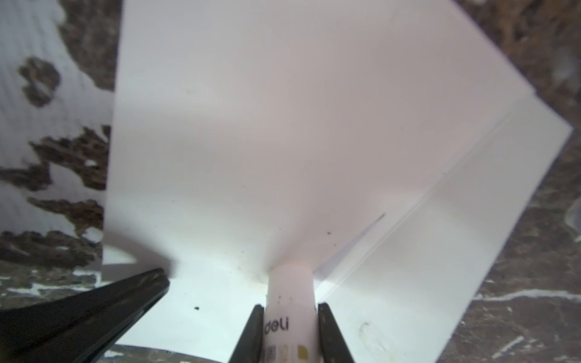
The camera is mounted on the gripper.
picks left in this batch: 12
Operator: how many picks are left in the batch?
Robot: 12 picks
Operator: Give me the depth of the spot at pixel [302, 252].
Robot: around 3.8 inches
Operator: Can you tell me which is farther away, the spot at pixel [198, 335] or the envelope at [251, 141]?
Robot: the spot at pixel [198, 335]
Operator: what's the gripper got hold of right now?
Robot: It's holding a white, rounded object with 'deli' printed on it.
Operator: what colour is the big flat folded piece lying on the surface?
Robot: It's white.
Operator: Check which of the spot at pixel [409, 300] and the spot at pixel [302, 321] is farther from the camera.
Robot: the spot at pixel [409, 300]
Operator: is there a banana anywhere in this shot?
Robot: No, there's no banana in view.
